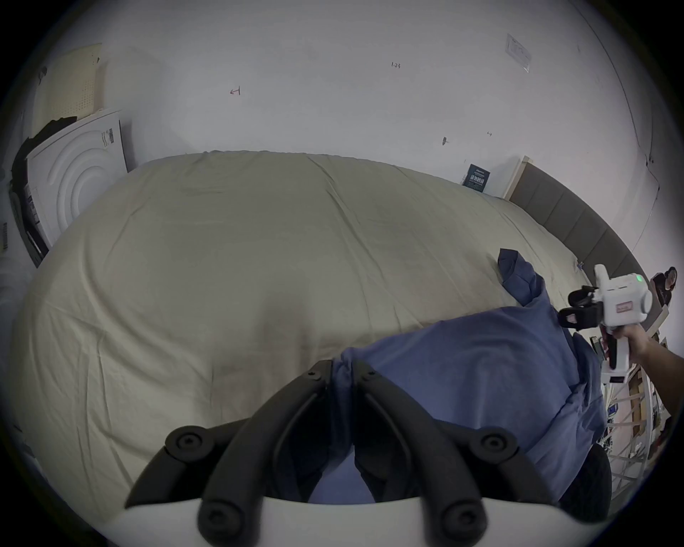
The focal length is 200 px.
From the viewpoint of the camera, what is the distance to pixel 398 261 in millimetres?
293

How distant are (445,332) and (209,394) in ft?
0.760

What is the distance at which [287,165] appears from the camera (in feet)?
1.746

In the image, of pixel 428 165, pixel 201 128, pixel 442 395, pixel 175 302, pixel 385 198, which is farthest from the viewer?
pixel 428 165

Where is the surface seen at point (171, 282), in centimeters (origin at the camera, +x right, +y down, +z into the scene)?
(-20.9, 1.1, 19.1)

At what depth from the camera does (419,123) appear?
0.722m

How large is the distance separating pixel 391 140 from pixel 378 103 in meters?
0.182

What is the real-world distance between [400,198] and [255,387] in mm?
499

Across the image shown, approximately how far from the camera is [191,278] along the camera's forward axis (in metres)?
0.202

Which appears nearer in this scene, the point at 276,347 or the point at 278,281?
the point at 276,347

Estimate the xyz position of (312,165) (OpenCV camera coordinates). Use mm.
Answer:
(-92, -334, 562)

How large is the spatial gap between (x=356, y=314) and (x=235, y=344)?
0.127 meters

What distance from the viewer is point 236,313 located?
187 millimetres

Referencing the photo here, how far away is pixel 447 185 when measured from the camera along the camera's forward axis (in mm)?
755

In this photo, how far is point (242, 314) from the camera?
0.618ft

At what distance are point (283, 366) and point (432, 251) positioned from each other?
0.296m

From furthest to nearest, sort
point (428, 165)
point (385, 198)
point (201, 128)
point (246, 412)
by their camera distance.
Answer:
point (428, 165), point (201, 128), point (385, 198), point (246, 412)

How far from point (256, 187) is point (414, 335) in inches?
16.30

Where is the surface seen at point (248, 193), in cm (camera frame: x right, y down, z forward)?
(-19.4, -16.7, 36.8)

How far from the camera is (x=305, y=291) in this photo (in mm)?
225

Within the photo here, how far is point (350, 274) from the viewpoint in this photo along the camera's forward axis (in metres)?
0.256

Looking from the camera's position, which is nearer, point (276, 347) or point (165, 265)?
point (276, 347)
